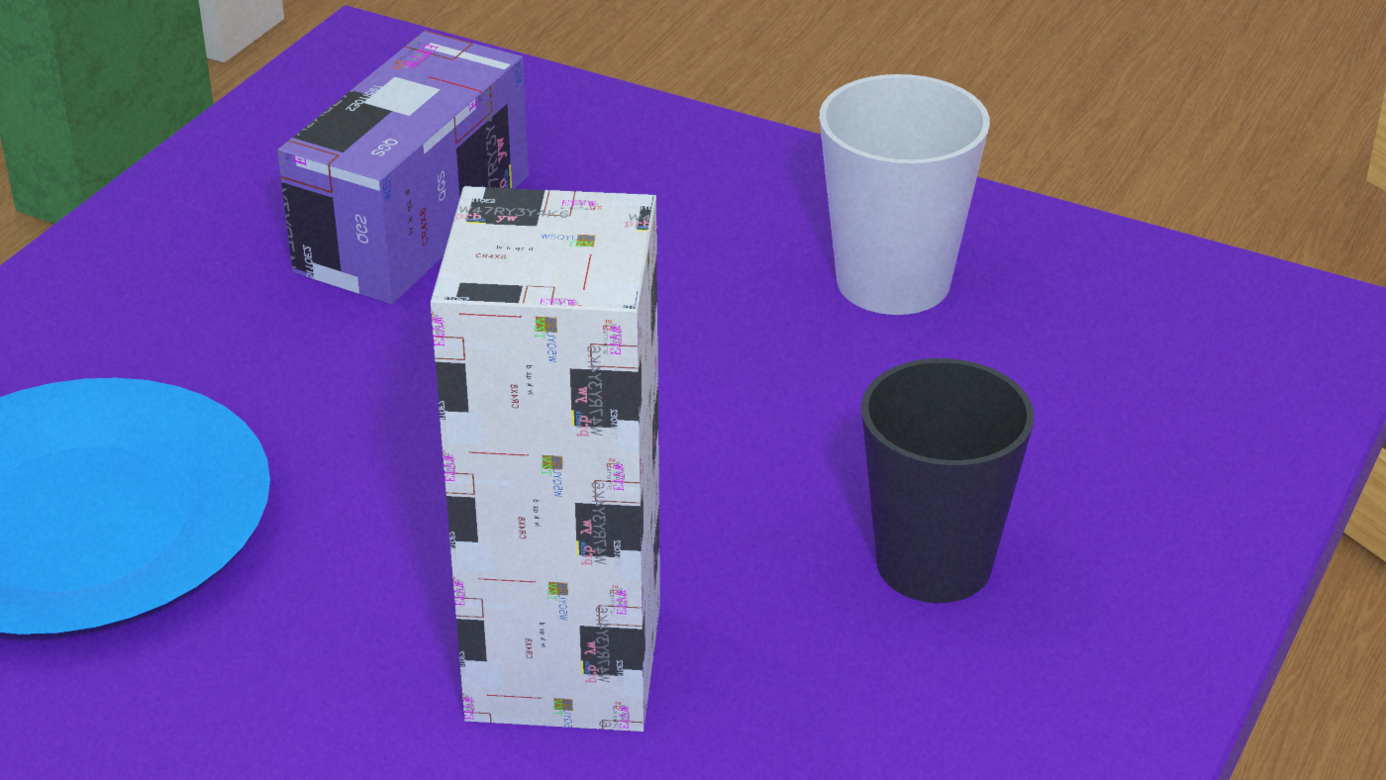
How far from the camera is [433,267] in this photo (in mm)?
1177

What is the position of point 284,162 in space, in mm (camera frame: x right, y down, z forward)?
(-197, -109, 1131)

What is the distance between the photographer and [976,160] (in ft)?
3.613

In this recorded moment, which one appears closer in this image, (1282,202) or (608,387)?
(608,387)

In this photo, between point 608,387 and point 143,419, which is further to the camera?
point 143,419

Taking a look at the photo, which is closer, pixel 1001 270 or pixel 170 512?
pixel 170 512

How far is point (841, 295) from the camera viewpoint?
3.801 ft

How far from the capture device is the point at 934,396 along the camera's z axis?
98.5 centimetres

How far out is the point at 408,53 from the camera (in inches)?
47.21

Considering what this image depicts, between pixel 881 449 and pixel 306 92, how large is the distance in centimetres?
51.0

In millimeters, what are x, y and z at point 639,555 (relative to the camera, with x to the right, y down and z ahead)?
(-20, 61, 867)

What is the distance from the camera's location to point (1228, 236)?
2.392 meters

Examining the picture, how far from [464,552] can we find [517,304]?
118 millimetres

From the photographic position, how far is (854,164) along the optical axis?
3.576 feet

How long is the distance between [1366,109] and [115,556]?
1910mm

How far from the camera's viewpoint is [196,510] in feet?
3.347

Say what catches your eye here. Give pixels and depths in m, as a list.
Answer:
- cup [940,499]: 0.939 m

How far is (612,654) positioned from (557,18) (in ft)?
6.326
